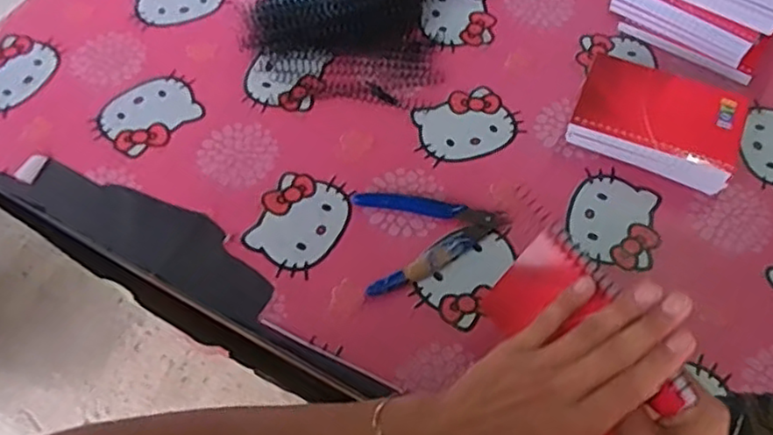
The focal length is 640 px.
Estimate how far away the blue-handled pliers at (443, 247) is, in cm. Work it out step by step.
Edge pixels: (365, 295), (504, 215)
Real size parallel to the image plane ≈ 12.6 cm
Size in the image = √((504 − 365)² + (295 − 215)²) = 160 px
Depth = focal length × real size / size in the image = 640 × 12.6 / 160 = 50.4 cm
